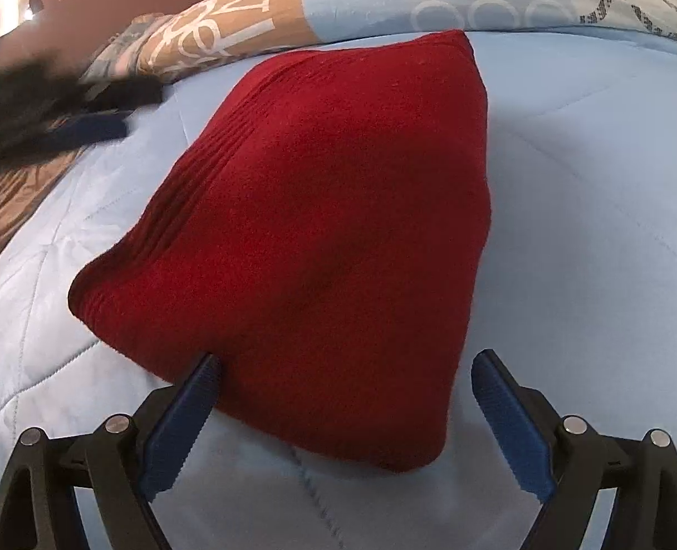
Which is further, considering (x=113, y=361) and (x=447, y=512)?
(x=113, y=361)

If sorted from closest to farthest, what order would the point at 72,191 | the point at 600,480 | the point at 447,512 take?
the point at 600,480
the point at 447,512
the point at 72,191

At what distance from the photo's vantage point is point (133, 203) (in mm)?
343

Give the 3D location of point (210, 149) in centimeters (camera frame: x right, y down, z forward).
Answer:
(-7.0, -6.8, 17.0)

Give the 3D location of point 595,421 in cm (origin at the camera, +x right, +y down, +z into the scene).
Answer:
(11.0, 6.4, 10.7)

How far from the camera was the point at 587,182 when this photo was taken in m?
0.186

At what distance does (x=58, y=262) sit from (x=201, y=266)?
33.2 centimetres

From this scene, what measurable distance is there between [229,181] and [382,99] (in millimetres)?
83

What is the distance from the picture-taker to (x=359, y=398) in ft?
0.364

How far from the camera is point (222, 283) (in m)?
0.135

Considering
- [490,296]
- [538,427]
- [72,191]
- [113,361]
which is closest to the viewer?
[538,427]

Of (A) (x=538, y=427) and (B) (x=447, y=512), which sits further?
(B) (x=447, y=512)

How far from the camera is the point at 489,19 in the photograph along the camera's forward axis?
0.417 m

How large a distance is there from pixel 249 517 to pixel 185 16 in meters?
0.999

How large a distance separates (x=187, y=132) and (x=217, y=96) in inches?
5.15

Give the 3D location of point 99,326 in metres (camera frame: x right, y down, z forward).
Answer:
(-0.122, 0.028, 0.144)

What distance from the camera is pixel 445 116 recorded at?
145 millimetres

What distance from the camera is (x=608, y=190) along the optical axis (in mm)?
177

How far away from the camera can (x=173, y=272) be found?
0.145m

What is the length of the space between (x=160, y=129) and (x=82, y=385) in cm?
46.9

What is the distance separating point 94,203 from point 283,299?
0.433 meters

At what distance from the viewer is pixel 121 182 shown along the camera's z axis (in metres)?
0.405

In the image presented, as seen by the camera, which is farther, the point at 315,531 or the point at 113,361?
the point at 113,361
